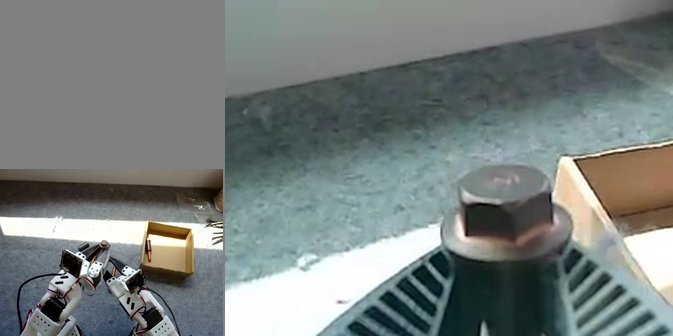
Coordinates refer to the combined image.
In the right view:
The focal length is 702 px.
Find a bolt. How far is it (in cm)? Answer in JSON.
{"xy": [505, 207], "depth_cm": 9.8}
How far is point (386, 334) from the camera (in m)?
0.103
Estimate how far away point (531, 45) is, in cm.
57.7
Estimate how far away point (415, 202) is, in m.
0.405
